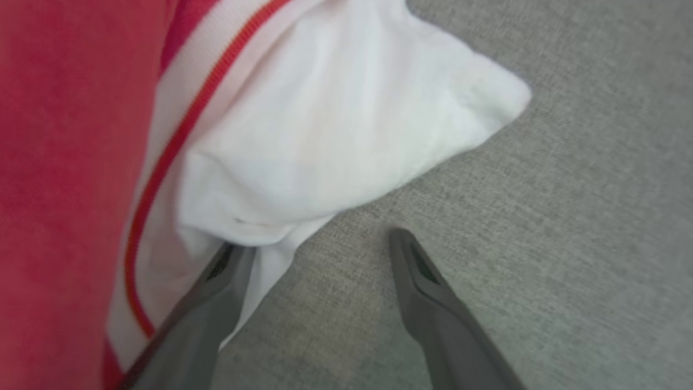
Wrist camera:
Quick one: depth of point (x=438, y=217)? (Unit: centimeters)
10.7cm

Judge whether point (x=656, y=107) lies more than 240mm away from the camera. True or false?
false

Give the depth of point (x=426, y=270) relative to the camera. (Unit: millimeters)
89mm

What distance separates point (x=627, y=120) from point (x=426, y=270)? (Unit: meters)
0.082m

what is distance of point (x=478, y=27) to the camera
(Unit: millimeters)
110mm

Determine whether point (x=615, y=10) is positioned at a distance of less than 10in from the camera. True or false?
true

